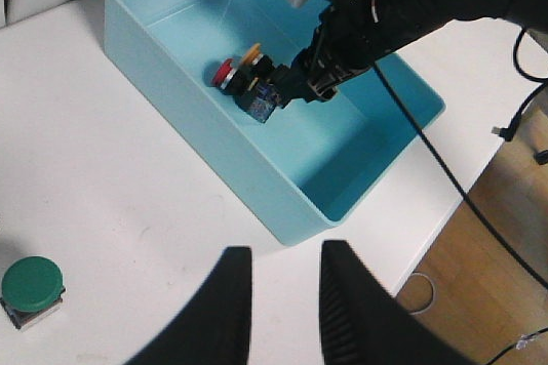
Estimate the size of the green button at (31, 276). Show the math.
Physical size ~ 3.7 cm
Endpoints: (31, 257), (31, 312)
Size in the image = 312 - 257 = 55 px
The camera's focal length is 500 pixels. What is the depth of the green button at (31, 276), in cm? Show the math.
Depth = focal length * physical size / size in the image = 500 * 3.7 / 55 = 33.6 cm
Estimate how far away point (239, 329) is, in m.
0.089
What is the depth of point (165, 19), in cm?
58.7
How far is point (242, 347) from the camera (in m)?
0.099
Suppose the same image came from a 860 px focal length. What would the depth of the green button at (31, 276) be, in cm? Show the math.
Depth = focal length * physical size / size in the image = 860 * 3.7 / 55 = 57.9 cm
